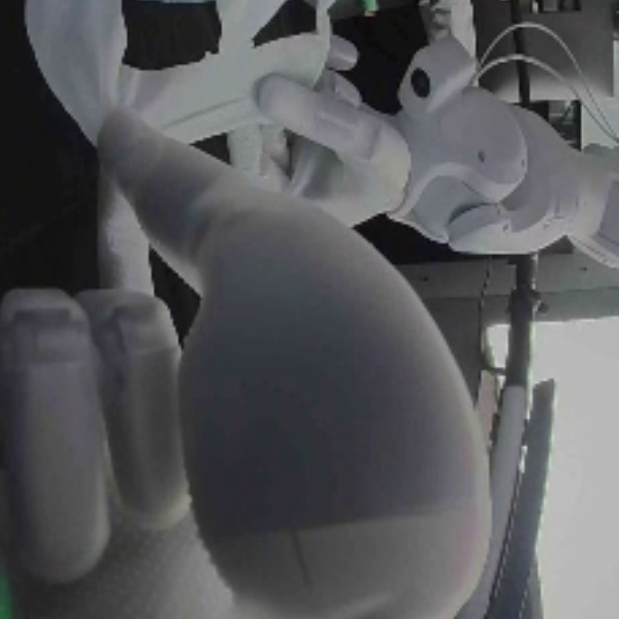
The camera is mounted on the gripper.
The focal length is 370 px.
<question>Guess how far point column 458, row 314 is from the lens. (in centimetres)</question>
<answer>274 cm</answer>
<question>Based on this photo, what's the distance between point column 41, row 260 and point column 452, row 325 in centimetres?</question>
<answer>264 cm</answer>
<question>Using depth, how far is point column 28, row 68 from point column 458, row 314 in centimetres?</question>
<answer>283 cm</answer>
